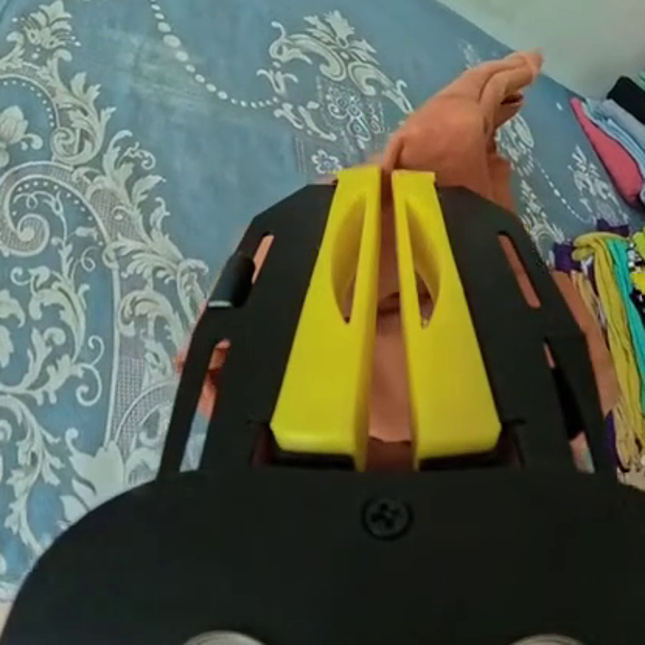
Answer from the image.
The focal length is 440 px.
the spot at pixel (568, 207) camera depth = 103 cm
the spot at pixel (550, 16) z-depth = 108 cm
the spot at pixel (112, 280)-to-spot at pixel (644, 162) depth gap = 78 cm
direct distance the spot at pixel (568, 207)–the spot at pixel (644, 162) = 56 cm
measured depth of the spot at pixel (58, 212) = 41 cm
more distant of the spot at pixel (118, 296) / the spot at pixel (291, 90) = The spot at pixel (291, 90)
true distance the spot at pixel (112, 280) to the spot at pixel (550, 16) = 153 cm
